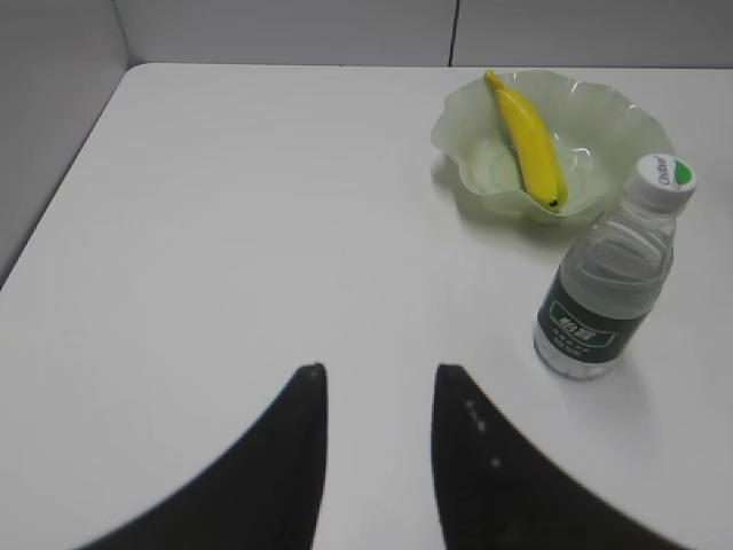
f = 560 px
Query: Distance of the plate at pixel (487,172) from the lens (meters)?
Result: Its depth is about 0.556 meters.
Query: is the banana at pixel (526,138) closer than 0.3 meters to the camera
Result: no
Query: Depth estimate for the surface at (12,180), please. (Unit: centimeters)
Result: Approximately 46.6 centimeters.
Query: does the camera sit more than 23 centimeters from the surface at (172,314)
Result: yes
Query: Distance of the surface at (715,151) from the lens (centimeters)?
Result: 58.6 centimeters from the camera.
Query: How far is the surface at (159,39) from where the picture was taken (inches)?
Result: 26.3 inches from the camera.
